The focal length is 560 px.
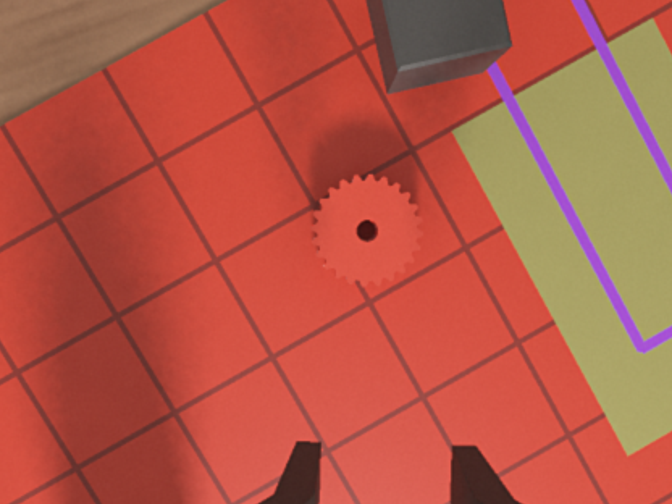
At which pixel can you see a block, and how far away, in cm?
[436,10], 14.6 cm

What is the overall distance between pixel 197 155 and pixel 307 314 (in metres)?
0.062

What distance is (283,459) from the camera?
18.8 centimetres

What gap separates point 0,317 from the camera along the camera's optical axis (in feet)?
0.601

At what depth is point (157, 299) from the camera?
183 mm

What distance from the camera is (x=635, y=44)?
0.585 ft

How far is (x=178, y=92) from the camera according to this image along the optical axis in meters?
0.178

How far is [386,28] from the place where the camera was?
149 millimetres

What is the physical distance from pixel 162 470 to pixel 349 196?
10.9cm

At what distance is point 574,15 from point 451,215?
76mm

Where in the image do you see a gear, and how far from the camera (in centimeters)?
[386,239], 17.1 centimeters

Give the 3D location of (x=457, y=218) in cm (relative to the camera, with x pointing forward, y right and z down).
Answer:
(18.2, 4.0, -1.1)

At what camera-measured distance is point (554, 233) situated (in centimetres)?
18.3

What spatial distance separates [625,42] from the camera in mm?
178

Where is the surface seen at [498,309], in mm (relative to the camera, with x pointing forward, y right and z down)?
(184, 54, 19)
